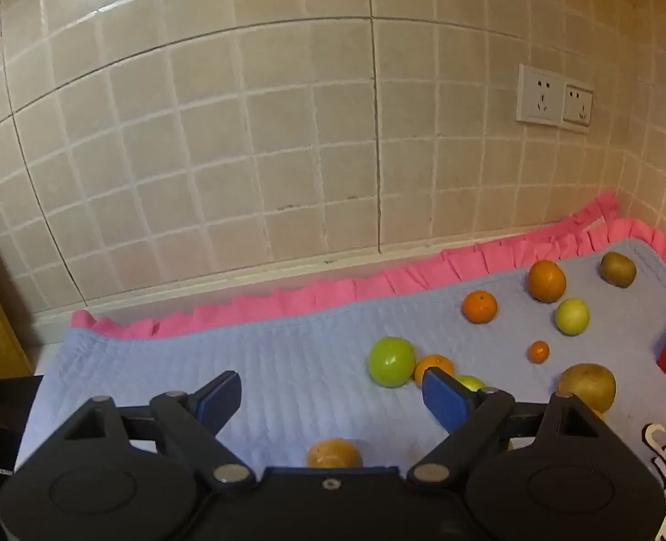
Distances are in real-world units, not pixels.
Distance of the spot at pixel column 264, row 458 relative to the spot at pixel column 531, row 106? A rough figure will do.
It comes to 0.53 meters.
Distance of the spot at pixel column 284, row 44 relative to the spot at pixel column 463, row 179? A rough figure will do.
It comes to 0.29 meters.
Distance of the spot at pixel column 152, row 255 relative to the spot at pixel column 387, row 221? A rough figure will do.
It comes to 0.32 meters.
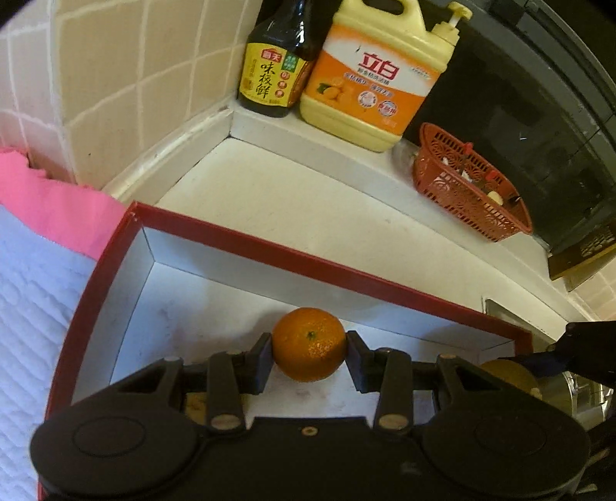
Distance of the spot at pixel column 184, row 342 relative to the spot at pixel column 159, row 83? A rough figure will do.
It comes to 0.21 meters.
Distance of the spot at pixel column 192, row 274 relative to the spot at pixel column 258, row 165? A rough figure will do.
It comes to 0.21 meters.
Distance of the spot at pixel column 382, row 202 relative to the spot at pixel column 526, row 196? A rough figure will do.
It comes to 0.29 meters.
